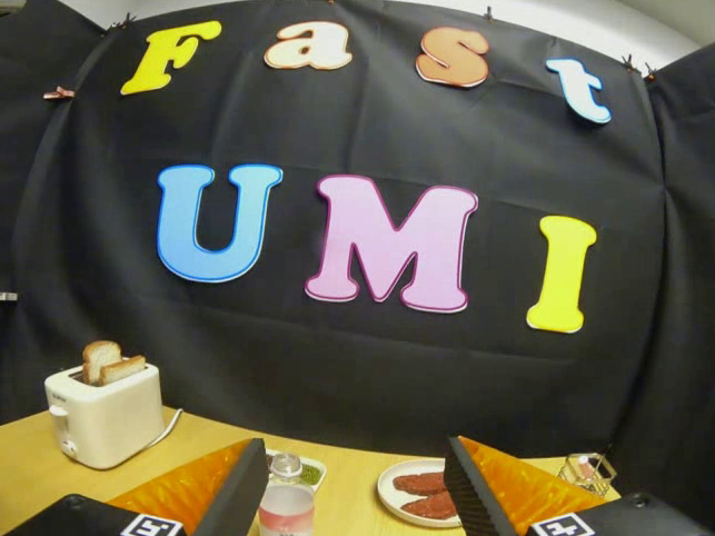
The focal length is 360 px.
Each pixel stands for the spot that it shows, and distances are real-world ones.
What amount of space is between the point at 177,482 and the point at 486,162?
84.3 cm

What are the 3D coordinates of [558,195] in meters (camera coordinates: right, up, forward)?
(0.466, 0.203, 0.746)

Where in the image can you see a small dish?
(308, 472)

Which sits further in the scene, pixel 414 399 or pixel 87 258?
pixel 87 258

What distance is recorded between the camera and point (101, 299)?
823 millimetres

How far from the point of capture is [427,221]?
763 millimetres

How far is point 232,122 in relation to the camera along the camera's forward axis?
2.692ft

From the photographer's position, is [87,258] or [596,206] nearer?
[596,206]

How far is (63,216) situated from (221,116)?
0.617 m

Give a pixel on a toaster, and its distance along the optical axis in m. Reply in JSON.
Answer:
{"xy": [105, 416], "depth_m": 0.413}

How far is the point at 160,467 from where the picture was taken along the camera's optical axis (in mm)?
459

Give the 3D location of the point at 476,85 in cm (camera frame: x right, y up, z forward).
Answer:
(29.9, 54.5, 79.2)

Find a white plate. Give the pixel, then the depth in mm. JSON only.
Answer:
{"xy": [390, 494], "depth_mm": 459}

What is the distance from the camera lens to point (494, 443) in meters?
0.718

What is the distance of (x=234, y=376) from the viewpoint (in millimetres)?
778

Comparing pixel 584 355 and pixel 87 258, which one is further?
pixel 87 258

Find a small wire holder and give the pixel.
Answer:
(588,470)

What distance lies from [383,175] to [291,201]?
0.211 metres

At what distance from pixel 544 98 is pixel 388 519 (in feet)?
3.550

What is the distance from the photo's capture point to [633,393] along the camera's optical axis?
69.1 cm

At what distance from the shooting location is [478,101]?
2.566 feet
